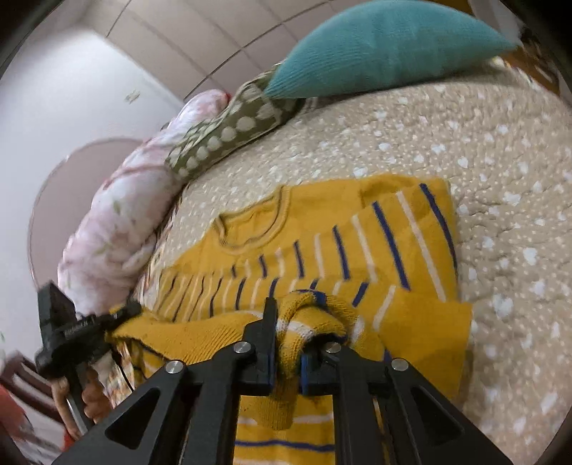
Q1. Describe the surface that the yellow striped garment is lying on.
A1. It is lying on a pale, speckled cover with a textured look.

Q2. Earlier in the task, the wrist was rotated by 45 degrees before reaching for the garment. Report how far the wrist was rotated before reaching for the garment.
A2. The wrist was rotated by 45 degrees.

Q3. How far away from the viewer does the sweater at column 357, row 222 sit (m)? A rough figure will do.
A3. 0.17 metres

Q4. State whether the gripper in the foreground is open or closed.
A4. Closed on the sleeve

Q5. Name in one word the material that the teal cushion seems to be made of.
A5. Fabric

